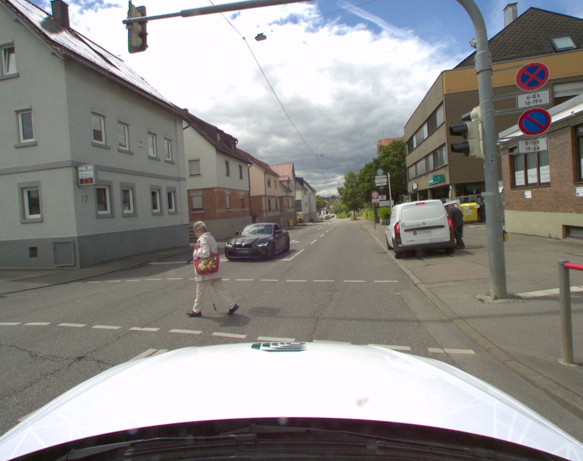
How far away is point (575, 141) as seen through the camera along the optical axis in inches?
431

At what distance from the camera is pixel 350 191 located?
7404 cm

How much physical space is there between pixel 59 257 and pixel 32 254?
1.53 metres

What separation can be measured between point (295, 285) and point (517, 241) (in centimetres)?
915

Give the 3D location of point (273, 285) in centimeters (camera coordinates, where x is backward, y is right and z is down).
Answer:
(-774, -46, 125)

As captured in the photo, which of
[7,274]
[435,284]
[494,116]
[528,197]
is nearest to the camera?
[494,116]

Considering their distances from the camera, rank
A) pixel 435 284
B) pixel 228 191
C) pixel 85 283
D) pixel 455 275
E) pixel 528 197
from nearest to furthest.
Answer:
pixel 435 284 < pixel 455 275 < pixel 85 283 < pixel 528 197 < pixel 228 191

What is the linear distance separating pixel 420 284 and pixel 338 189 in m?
70.9

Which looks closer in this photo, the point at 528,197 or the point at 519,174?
the point at 528,197

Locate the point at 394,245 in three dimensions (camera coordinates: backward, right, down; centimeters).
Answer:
(-1127, 339, 46)

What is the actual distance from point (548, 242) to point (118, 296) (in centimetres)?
1307

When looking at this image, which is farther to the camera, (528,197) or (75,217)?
(528,197)

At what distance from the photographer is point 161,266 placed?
12.5m

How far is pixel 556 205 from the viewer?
12.1m

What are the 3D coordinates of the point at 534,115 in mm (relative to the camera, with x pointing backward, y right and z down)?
(-5217, 3707, -1740)

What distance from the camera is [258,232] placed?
48.9 ft

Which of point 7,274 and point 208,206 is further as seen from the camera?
point 208,206

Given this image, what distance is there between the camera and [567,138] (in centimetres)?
1117

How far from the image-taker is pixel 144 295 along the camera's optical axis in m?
7.14

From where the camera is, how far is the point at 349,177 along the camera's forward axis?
248ft

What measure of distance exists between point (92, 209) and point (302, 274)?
9936mm

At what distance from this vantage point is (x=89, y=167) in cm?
1263

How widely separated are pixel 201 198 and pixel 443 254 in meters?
21.0
